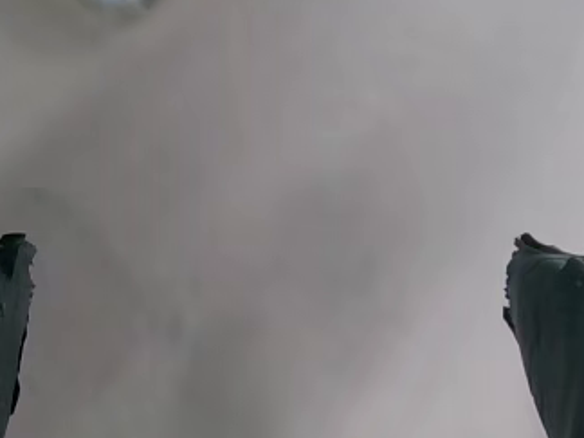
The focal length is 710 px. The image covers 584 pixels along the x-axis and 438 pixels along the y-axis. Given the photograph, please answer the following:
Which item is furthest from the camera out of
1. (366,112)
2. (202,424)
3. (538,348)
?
(366,112)

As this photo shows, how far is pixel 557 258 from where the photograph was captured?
9.7cm

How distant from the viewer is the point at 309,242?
0.162 m

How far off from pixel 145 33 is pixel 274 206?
61 millimetres

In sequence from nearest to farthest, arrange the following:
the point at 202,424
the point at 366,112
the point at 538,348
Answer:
the point at 538,348 → the point at 202,424 → the point at 366,112

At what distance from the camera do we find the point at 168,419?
14.0 cm

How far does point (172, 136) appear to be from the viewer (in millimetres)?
169

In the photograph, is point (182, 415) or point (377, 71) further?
point (377, 71)

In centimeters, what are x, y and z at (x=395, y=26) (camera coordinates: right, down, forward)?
(2.7, -5.1, 19.2)

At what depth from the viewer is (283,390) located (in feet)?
0.477

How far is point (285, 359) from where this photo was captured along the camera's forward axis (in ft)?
0.487

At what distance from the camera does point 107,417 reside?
13.7 cm

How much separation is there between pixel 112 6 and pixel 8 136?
4.6 cm

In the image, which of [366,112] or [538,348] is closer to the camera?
[538,348]

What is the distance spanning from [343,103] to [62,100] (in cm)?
7.0

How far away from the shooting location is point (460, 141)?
0.177 metres

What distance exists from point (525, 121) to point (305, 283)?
7.0 cm

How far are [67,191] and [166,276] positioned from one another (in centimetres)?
3.2

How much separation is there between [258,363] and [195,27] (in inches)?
3.62

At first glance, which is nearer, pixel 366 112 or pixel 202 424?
pixel 202 424

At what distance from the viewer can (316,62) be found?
18.5 cm

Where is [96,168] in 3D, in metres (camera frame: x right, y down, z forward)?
(-0.046, -0.012, 0.164)

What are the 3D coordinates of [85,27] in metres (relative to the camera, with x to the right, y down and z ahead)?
(-0.055, -0.051, 0.183)
